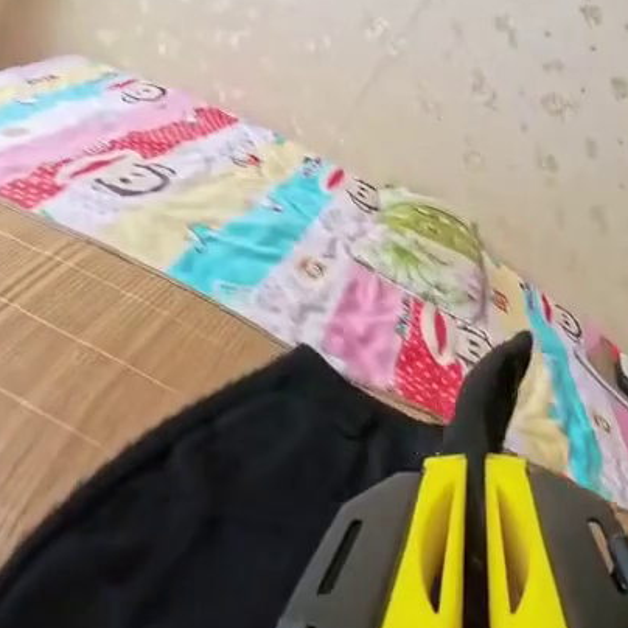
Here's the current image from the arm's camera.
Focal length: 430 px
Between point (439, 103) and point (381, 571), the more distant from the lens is point (439, 103).
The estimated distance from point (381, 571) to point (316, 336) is 53.1 centimetres.
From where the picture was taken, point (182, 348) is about 48.7 centimetres away.
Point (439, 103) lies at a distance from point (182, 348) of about 93.8 centimetres.
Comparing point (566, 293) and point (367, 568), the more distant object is point (566, 293).
